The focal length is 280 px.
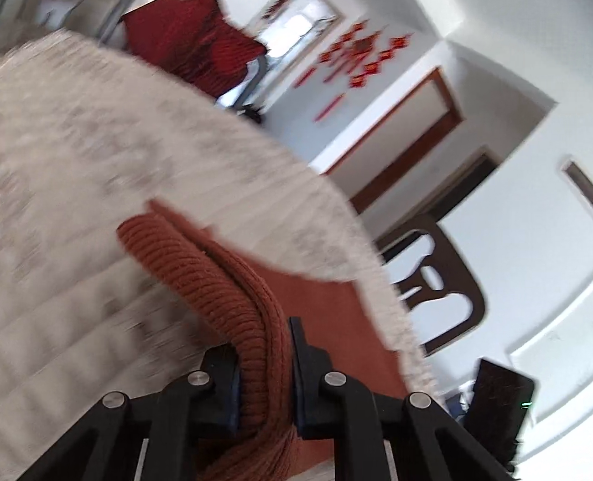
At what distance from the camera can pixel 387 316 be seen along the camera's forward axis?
1.555 feet

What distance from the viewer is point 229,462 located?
0.068 m

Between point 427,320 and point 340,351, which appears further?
point 427,320

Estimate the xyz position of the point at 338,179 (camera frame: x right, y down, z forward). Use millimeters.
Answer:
(447, -640, 2915)

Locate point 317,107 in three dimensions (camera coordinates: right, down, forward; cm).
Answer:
(24.3, -136.0, 265.7)

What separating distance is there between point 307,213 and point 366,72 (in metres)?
2.497

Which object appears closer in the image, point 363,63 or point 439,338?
point 439,338

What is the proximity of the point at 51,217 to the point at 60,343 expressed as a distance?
94 millimetres

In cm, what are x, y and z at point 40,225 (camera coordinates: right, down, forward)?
(-17.2, -1.3, 13.2)

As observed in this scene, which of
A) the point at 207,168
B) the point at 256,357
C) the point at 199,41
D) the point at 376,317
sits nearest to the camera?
the point at 256,357

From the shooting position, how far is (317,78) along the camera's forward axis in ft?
9.203

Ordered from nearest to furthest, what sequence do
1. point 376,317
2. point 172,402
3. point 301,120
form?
point 172,402, point 376,317, point 301,120

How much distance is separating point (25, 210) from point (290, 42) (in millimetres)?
4002

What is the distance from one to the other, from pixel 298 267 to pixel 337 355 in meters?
0.132

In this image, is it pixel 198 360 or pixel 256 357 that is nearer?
pixel 256 357

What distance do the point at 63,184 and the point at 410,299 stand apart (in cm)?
82.1

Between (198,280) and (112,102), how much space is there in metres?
0.336

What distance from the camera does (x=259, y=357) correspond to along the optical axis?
8.8cm

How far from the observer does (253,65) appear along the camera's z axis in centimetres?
74.7

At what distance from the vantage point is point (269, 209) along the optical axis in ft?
1.303

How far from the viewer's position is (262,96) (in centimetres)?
327.7

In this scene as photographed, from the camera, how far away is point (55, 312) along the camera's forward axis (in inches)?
4.45

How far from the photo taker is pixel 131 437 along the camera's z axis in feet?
0.175
